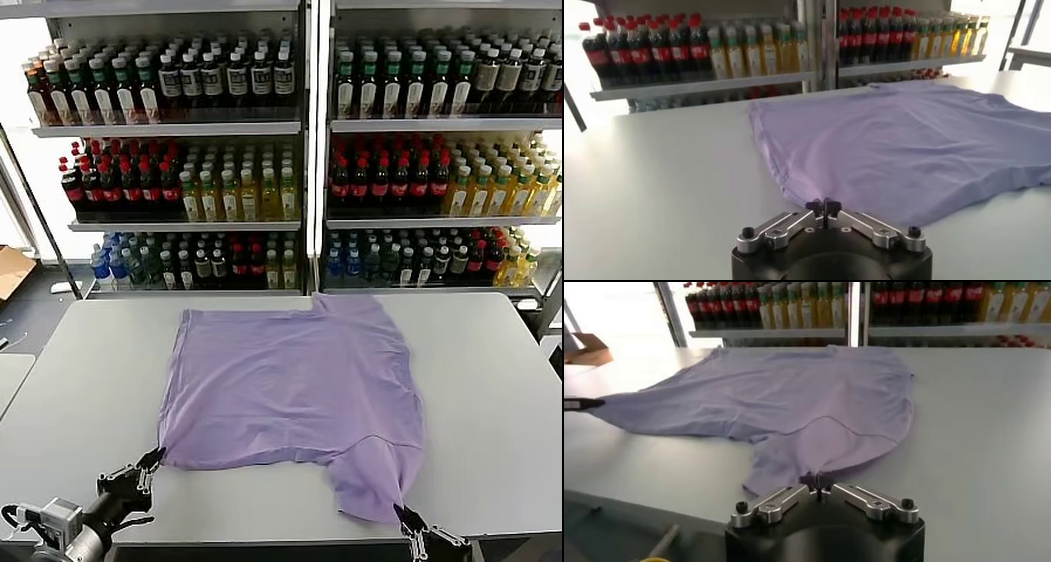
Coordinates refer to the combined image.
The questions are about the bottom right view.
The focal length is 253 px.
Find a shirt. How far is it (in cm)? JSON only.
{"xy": [791, 396], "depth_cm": 48.6}
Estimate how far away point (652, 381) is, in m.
0.622
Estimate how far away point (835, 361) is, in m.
0.619
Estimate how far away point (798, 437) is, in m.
0.357
